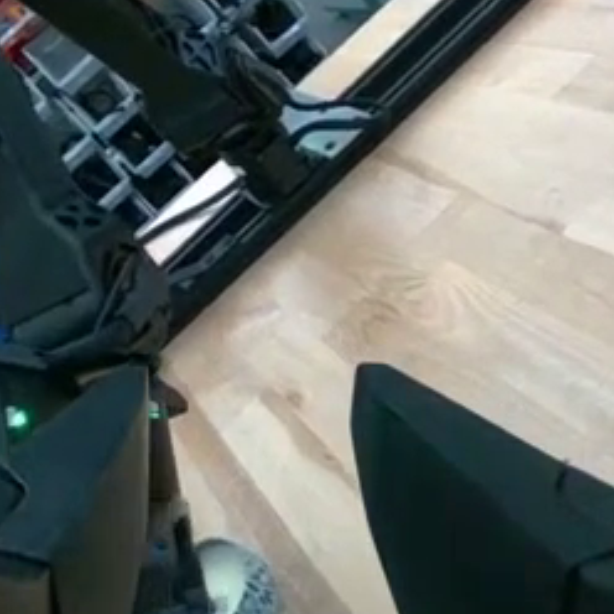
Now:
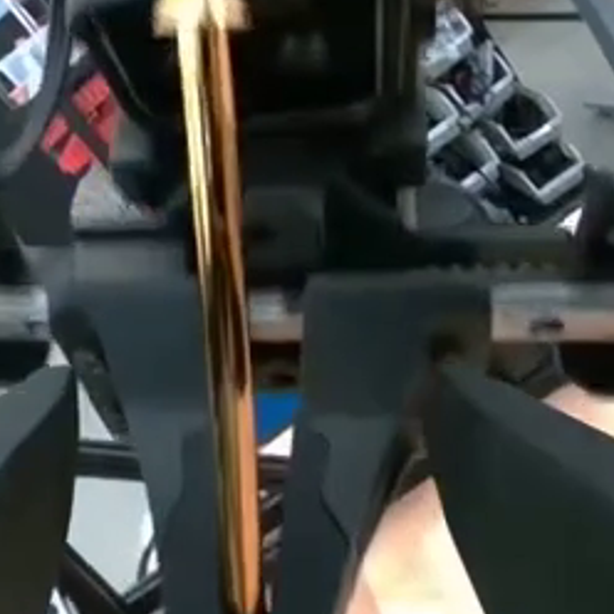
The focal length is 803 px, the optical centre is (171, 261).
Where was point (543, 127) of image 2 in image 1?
[292, 27]
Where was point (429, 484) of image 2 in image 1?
[227, 298]
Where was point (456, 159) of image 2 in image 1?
[219, 63]
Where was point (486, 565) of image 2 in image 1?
on the gripper
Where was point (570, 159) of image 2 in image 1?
[318, 56]
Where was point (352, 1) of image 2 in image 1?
moved
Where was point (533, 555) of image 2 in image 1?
on the gripper
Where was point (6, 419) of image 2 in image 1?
on the gripper
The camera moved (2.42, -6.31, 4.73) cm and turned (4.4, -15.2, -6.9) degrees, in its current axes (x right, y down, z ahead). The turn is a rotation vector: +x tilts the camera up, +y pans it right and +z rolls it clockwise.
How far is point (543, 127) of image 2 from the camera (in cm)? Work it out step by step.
In image 1: (292, 27)
Lens distortion: small
Without the rotation = (292, 27) rotated by (-4.4, 15.2, 6.9) degrees = (546, 107)
Shift in y = 107 - 127 = -20 px
Pixels from centre = 107 - 261 = -154 px
Depth = (focal length * move down - pixels from centre * move ahead) / shift = (803 * (-6.31) - (-154) * 4.73) / (-20) = (-5066.93 - (-728.42)) / (-20) = -4338.51 / (-20) = 216.9 cm
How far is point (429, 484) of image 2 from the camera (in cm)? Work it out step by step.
In image 1: (227, 298)
Lens distortion: small
Without the rotation = (227, 298) rotated by (-4.4, 15.2, 6.9) degrees = (442, 384)
Shift in y = 384 - 484 = -100 px
Pixels from centre = 384 - 261 = 123 px
Depth = (focal length * move down - pixels from centre * move ahead) / shift = (803 * (-6.31) - 123 * 4.73) / (-100) = (-5066.93 - 581.79) / (-100) = -5648.72 / (-100) = 56.5 cm
